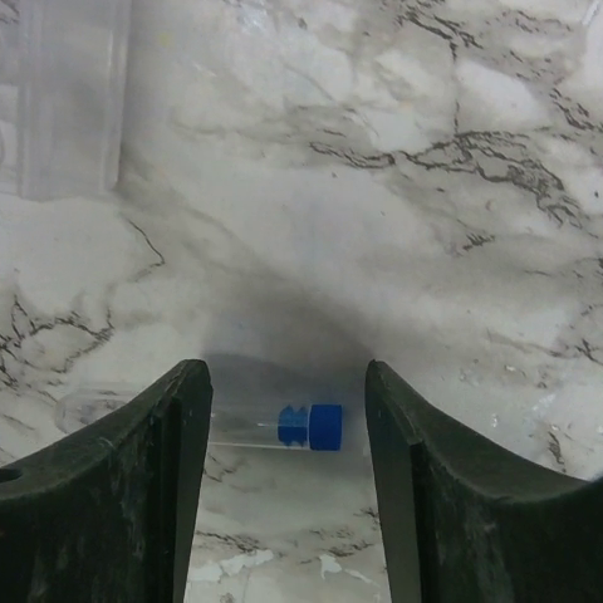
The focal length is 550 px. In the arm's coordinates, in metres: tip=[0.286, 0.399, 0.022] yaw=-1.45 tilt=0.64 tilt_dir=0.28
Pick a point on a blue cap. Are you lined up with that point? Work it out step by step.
Blue cap: pixel (327, 413)
Spot straight below the gripper: (289, 367)
Error right in the picture ≈ 0.011 m
Error up in the picture ≈ -0.012 m
Picture right, in the arm's axes = (cos(yaw), sin(yaw)) = (cos(-1.45), sin(-1.45)) = (0.121, -0.993)
Picture up, in the arm's axes = (-sin(yaw), cos(yaw)) = (0.993, 0.121)
Move = error right × picture right + error up × picture up = 0.011 × (0.121, -0.993) + (-0.012) × (0.993, 0.121) = (-0.011, -0.012) m
New position = tip + move = (0.286, 0.399) + (-0.011, -0.012) = (0.275, 0.387) m
Length of the move = √((-0.011)² + (-0.012)²) = 0.016 m
Lined up (within 0.02 m)? 0.016 < 0.02, so yes
